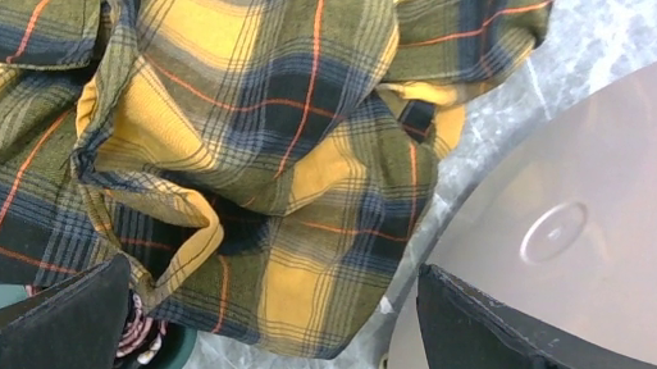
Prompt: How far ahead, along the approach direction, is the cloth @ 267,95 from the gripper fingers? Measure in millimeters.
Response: 105 millimeters

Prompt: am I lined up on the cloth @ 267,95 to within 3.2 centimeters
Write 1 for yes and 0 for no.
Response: 1

